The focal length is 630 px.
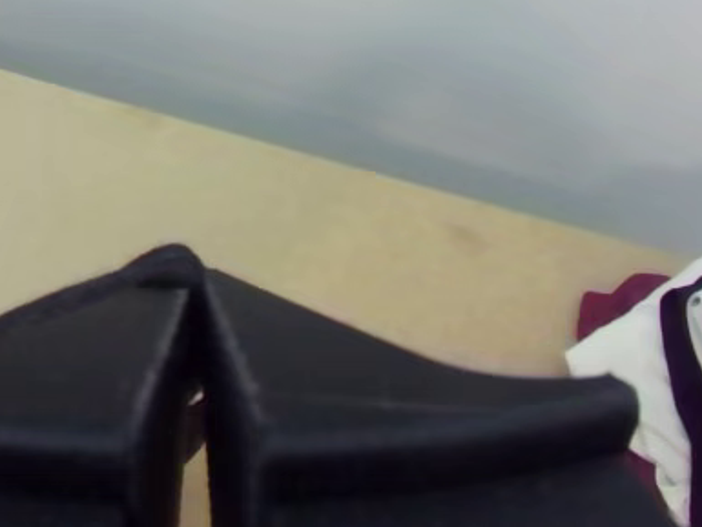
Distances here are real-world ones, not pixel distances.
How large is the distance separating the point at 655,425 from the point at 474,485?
403 mm

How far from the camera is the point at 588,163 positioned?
635mm

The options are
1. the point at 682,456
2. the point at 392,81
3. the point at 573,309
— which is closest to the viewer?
the point at 682,456

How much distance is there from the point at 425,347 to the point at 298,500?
1.393 ft

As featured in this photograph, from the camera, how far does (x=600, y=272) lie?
51.9 centimetres

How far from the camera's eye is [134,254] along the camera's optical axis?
0.465m

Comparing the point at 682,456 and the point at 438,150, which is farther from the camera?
the point at 438,150

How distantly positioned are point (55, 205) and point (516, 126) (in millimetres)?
450

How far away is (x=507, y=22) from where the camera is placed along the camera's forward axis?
53.1 centimetres

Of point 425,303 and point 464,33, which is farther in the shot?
point 464,33

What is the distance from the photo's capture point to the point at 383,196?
0.534 m

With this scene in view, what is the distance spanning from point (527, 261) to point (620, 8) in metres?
0.235

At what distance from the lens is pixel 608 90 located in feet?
1.837

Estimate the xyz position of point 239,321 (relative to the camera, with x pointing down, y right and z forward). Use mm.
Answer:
(7, -12, 71)

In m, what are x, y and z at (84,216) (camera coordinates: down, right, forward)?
(-0.034, -0.215, 0.477)

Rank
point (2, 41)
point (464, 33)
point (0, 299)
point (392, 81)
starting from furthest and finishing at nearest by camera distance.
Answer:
1. point (2, 41)
2. point (392, 81)
3. point (464, 33)
4. point (0, 299)

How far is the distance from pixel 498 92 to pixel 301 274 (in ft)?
0.910

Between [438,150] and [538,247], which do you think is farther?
[438,150]

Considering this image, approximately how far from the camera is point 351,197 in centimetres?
52.9

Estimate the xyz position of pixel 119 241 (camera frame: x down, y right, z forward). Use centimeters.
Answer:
(-1.4, -18.0, 46.9)

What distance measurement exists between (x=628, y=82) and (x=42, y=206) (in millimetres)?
546

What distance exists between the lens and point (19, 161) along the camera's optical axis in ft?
1.619

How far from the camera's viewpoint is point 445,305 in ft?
1.585
